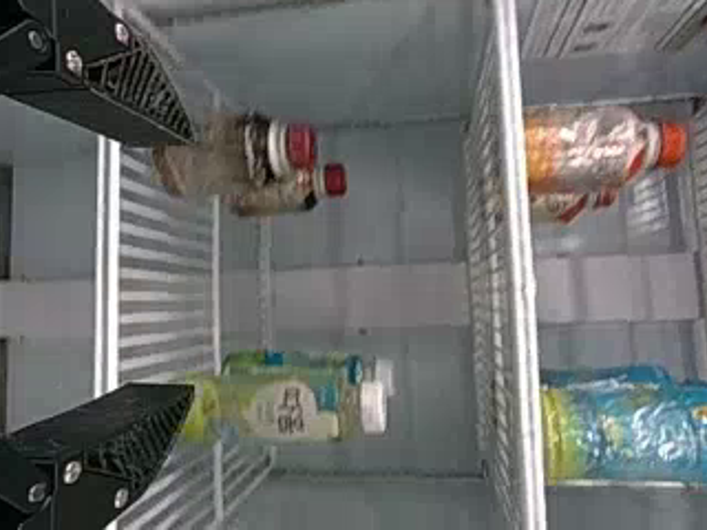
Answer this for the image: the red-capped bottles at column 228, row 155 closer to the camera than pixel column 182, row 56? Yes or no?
Yes
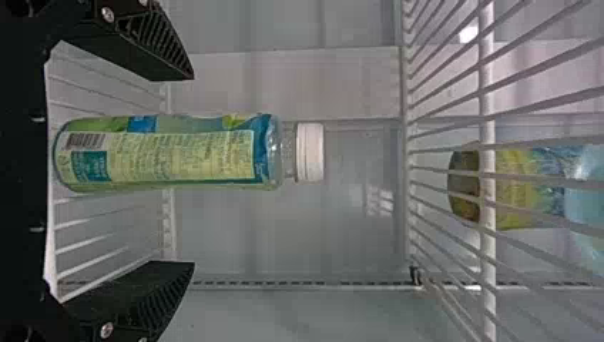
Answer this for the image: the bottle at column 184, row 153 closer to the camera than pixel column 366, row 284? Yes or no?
Yes
